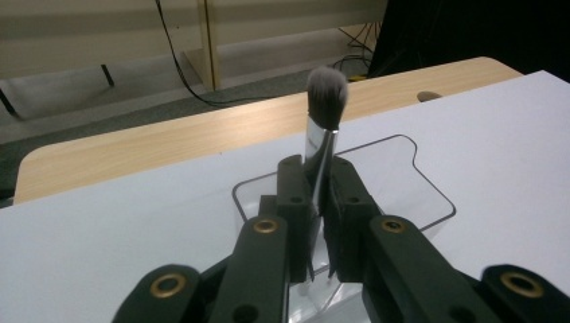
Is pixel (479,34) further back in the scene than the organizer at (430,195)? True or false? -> True.
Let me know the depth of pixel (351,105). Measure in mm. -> 435 millimetres.
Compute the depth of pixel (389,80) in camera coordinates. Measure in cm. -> 49.8 centimetres.
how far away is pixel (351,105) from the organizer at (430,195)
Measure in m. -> 0.263 metres.
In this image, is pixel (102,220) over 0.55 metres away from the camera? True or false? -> False.
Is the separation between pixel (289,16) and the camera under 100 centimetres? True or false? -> False.
